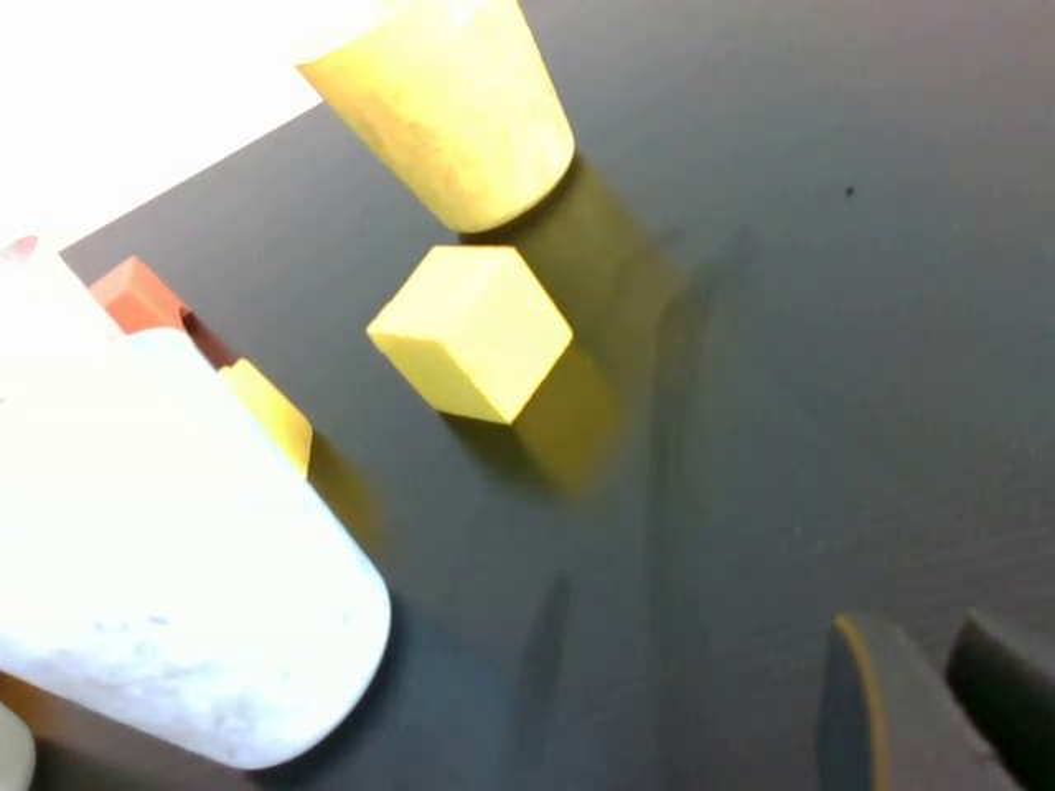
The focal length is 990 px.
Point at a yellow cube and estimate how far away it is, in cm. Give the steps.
Position in the image: (470, 330)
Edge pixels: (410, 276), (542, 383)
Size in the image = sqrt((542 - 410)^2 + (383 - 276)^2) = 170 px
Physical size: about 4.2 cm
Distance from the camera = focal length * physical size / size in the image = 990 * 4.2 / 170 = 24.5 cm
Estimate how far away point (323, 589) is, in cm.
20.6
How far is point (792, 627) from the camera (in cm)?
16.9
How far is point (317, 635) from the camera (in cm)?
20.7
